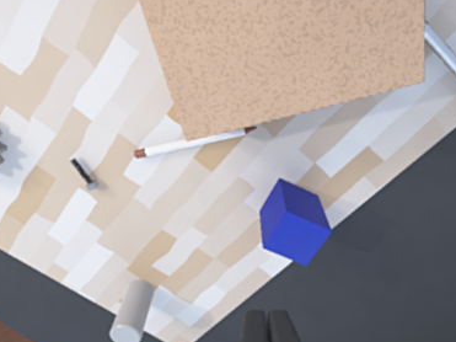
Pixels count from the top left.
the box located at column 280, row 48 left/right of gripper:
right
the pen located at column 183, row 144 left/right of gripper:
left
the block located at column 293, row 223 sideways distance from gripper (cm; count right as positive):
4.2
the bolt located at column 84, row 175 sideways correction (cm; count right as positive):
-14.1
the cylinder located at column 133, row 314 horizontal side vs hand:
left
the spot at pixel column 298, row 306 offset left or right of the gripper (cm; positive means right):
7.2
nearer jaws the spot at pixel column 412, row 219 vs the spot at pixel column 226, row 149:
spot at pixel column 226, row 149
